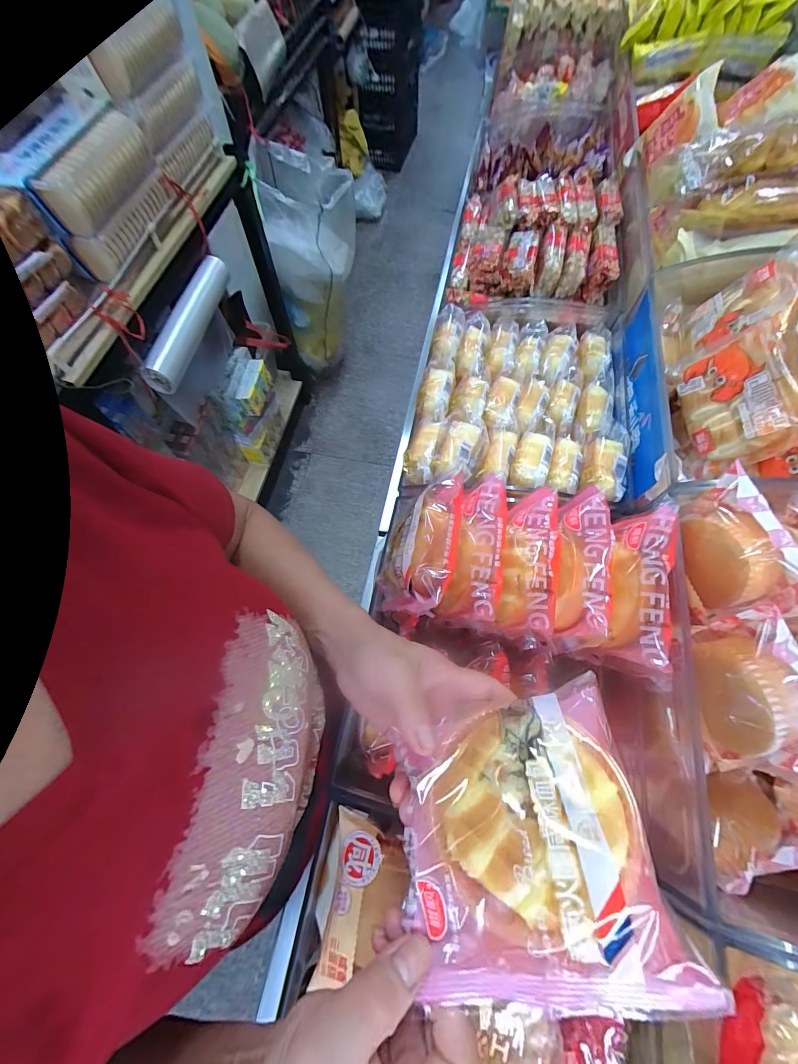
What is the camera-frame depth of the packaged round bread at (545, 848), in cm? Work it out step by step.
Edges: (582, 673), (582, 1016)
True size across the view ≈ 18.9 cm
Size in pixels = 1016 − 673 = 343 px
Focal length ≈ 390 px
Distance = focal length × true size ÷ size in pixels = 390 × 18.9 ÷ 343 = 21.5 cm
